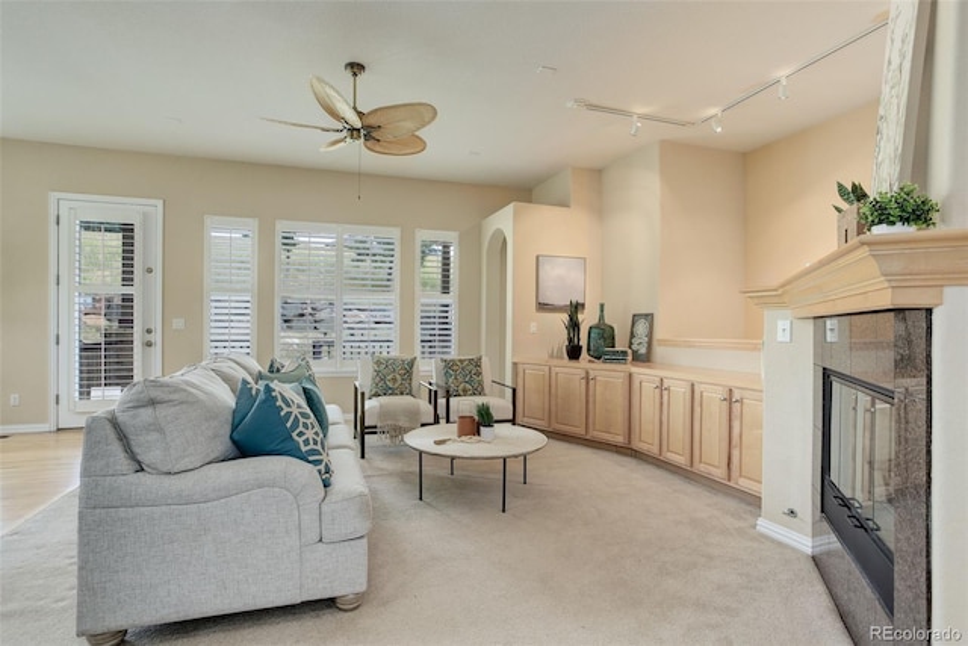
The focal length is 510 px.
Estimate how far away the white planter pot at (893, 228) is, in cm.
149.1
